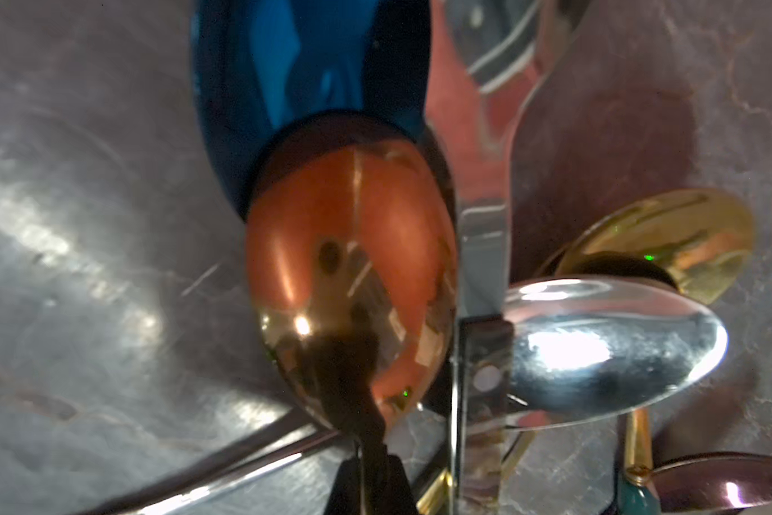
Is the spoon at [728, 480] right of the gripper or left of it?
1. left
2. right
2
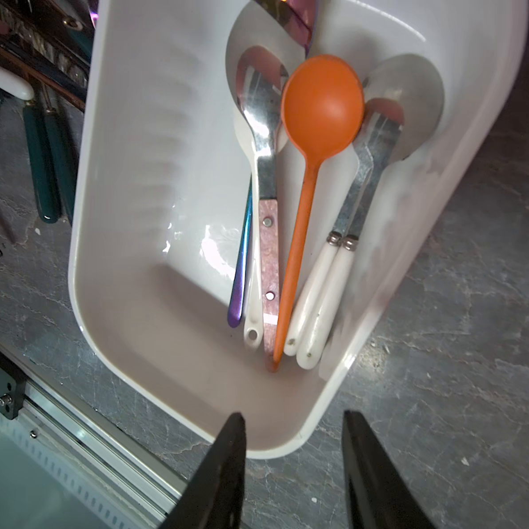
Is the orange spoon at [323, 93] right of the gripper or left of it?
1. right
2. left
1
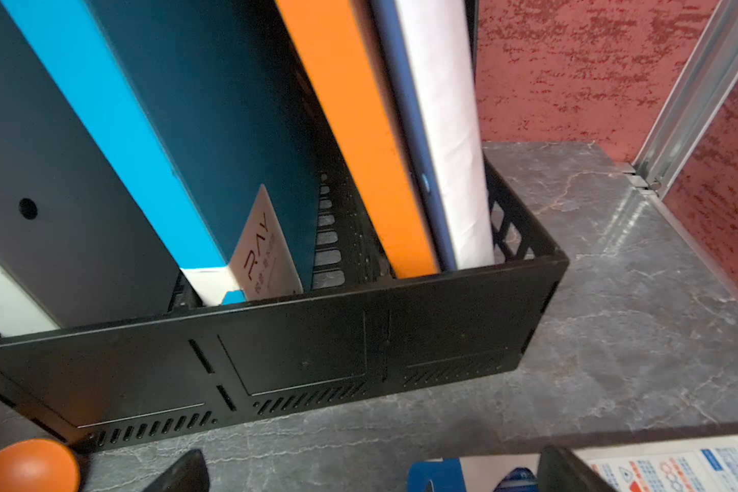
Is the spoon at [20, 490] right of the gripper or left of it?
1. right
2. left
2
